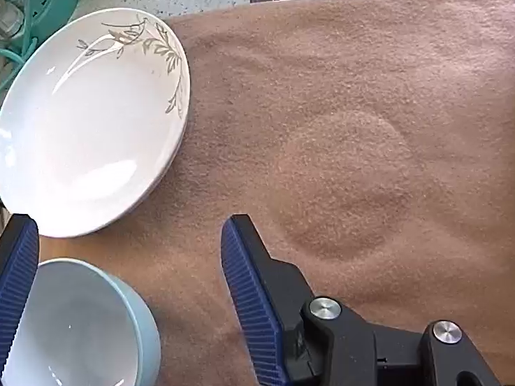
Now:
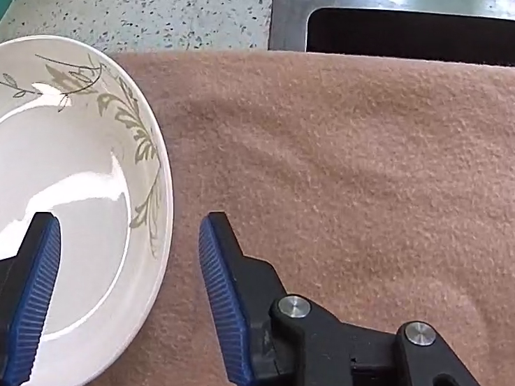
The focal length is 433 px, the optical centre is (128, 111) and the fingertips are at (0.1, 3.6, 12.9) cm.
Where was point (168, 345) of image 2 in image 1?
[194, 182]
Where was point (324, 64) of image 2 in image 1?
[276, 5]
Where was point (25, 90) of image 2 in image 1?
[93, 49]
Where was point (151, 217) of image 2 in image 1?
[178, 101]
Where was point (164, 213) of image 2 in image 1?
[185, 97]
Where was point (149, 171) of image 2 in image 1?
[176, 76]
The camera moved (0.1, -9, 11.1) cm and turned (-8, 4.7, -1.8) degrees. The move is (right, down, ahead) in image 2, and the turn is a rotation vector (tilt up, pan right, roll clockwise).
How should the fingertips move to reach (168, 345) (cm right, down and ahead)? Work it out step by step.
Match in image 1: (194, 182)
Lens distortion: too large to triangulate
Estimated depth ≈ 16.3 cm
Right of the camera ≈ 1.7 cm
Down from the camera ≈ 9.9 cm
From the fingertips = (right, down, depth) - fingertips = (1.7, 9.9, 16.3) - (0.1, 3.6, 12.9) = (1.6, 6.3, 3.4) cm
Between the fingers? no
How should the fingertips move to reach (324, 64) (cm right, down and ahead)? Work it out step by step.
Match in image 1: (276, 5)
Lens distortion: large, but it has little effect on this depth
Corrected for the turn = (276, 5) rotated by (8, -4.7, 1.8) degrees = (247, -54)
Disparity in y = -54 - 64 = -118 px
Pixels from centre = -54 - 111 = -165 px
Depth = (focal length · move down - pixels from centre · move ahead) / disparity = (433 · (-9) - (-165) · 11.1) / (-118) = (-3897 - (-1831.5)) / (-118) = -2065.5 / (-118) = 17.5 cm
Right of the camera ≈ 8.6 cm
Down from the camera ≈ -2.1 cm
From the fingertips = (right, down, depth) - fingertips = (8.6, -2.1, 17.5) - (0.1, 3.6, 12.9) = (8.5, -5.7, 4.6) cm
Between the fingers? no
